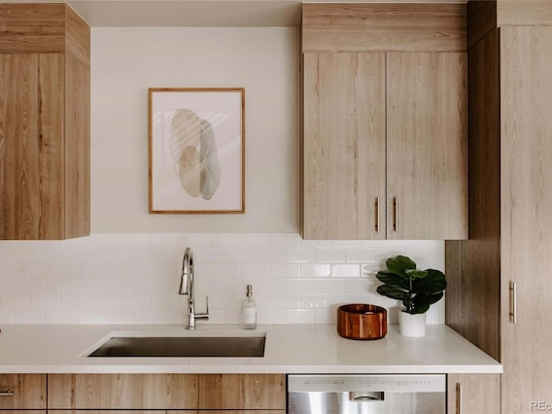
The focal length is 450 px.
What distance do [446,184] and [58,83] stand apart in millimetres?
1845

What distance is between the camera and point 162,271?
2.41 m

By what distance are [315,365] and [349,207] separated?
723 mm

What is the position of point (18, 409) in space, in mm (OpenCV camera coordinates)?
(-1011, 797, 1800)

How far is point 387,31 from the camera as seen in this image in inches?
83.3

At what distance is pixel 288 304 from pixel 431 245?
82cm

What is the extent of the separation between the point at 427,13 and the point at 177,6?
3.86 feet

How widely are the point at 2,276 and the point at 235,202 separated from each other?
128 cm

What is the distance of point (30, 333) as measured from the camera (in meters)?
2.23

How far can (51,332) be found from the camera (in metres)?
2.25

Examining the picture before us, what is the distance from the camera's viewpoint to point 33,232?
2.08 metres

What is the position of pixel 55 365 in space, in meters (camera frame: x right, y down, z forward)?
(-0.85, 0.62, 1.78)

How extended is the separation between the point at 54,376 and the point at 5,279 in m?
0.87

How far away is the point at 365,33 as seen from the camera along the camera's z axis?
2.11 m

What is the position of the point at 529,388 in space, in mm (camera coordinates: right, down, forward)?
(1008, 722, 1797)

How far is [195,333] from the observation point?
228cm

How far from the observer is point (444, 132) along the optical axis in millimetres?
2101

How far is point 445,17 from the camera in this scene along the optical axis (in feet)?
6.98
